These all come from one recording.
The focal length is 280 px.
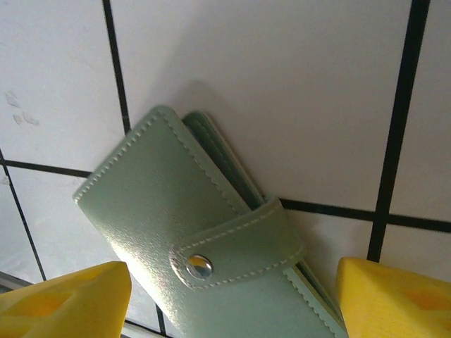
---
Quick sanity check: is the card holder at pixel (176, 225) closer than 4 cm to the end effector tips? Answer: Yes.
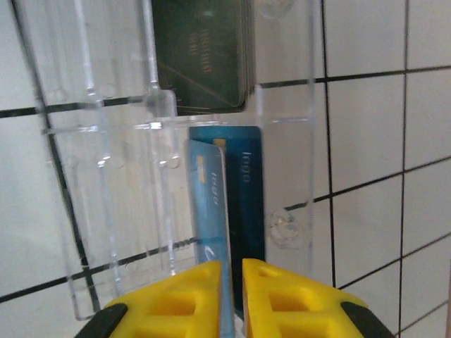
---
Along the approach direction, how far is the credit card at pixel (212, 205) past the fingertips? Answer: 2.0 cm.
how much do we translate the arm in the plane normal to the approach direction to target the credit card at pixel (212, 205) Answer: Left 0.7 cm / up 1.5 cm.
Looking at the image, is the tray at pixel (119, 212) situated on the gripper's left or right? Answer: Left.
